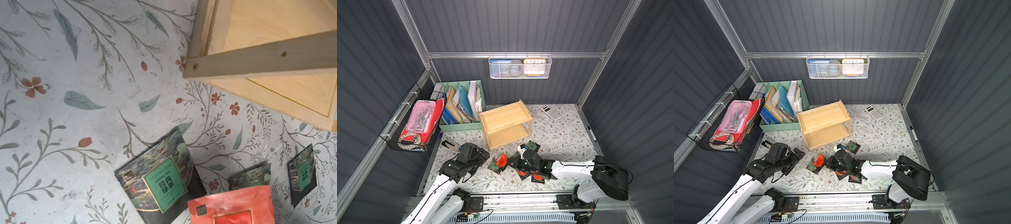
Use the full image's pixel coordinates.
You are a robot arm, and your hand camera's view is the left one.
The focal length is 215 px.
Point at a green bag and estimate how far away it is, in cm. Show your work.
Location: (161, 185)
Endpoints: (134, 205), (193, 161)
Span in the image = √((193 - 134)² + (205 - 161)²) = 74 px
Real span ≈ 7.8 cm
Depth = focal length × real span / span in the image = 215 × 7.8 / 74 = 22.7 cm
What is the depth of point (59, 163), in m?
0.179
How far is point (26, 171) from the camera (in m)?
0.167
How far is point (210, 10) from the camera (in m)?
0.211
